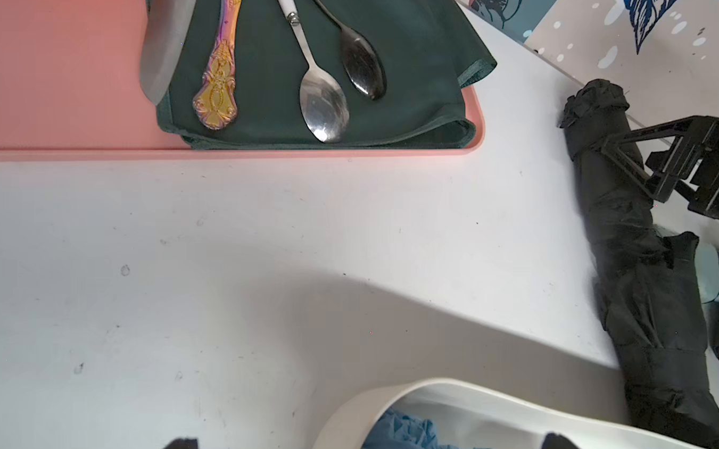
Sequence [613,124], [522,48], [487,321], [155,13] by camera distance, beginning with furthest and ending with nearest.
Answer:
[522,48]
[613,124]
[487,321]
[155,13]

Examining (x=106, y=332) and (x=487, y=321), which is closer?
(x=106, y=332)

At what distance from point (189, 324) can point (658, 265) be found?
1.225ft

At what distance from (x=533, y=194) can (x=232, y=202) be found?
27.8 centimetres

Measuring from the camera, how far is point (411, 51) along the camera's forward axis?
318mm

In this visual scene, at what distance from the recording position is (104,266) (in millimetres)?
190

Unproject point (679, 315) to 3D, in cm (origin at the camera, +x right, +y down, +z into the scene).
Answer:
(27.0, 7.2, 28.8)

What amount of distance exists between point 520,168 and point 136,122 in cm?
32.0

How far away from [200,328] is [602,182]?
36.4cm

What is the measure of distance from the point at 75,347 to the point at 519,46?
47.7 centimetres

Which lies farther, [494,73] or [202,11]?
[494,73]

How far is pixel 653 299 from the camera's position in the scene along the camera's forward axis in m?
0.293

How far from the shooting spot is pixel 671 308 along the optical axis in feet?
0.945

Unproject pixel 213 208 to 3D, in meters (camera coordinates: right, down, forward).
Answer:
(-0.088, -0.008, 0.222)

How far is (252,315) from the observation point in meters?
0.210

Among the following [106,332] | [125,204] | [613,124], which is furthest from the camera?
[613,124]

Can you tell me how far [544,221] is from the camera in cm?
34.3

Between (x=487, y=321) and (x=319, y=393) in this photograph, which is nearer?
(x=319, y=393)

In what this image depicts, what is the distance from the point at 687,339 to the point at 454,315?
0.671 feet

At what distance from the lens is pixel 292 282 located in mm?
226

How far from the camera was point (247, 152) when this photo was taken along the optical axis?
9.44 inches

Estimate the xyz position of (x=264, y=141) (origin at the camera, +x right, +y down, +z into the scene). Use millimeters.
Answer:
(-62, -50, 242)

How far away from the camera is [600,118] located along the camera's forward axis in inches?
14.19
